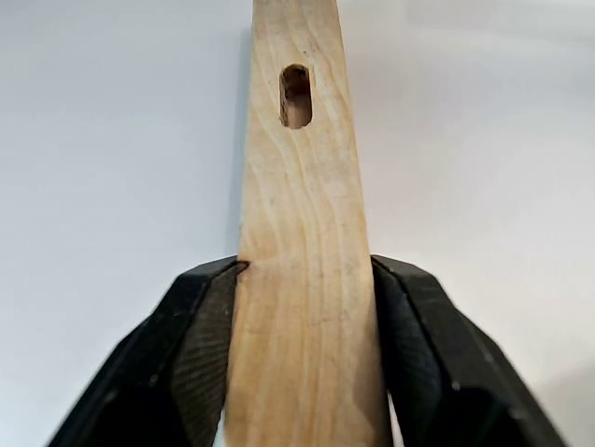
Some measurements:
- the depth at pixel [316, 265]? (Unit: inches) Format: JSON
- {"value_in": 3.3}
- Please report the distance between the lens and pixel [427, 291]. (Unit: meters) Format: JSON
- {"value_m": 0.064}
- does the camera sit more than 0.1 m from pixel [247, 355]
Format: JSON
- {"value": false}
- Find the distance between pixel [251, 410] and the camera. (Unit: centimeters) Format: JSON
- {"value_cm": 6.8}
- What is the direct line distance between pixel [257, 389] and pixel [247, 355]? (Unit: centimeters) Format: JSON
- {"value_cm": 0.9}
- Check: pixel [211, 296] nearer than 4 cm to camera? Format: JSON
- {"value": false}
